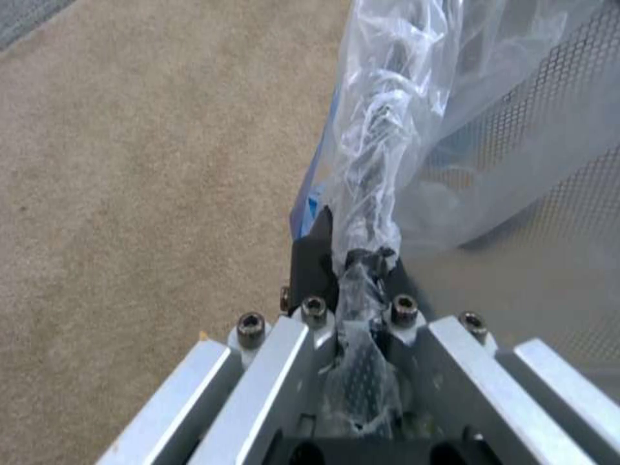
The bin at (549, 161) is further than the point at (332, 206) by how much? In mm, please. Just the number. 68
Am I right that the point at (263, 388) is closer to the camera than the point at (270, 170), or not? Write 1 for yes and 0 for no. 1
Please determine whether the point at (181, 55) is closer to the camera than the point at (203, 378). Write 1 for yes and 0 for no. 0
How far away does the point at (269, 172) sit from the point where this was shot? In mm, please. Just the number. 550
